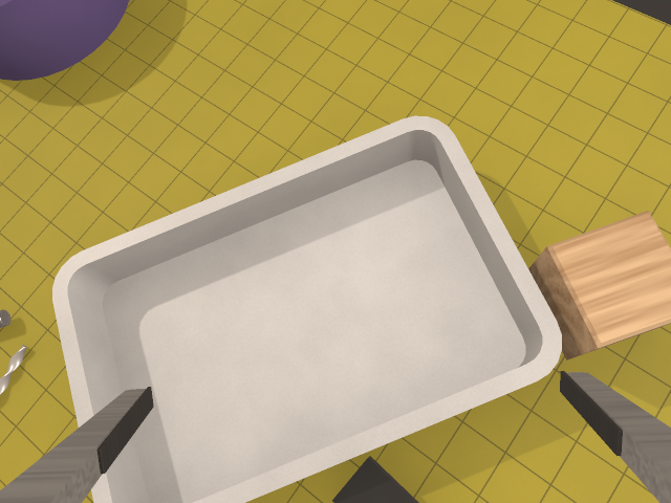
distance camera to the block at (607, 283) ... 0.184 m
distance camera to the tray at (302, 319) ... 0.230 m
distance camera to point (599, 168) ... 0.238 m
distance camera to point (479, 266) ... 0.228 m
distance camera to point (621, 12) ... 0.262 m
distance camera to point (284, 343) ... 0.228 m
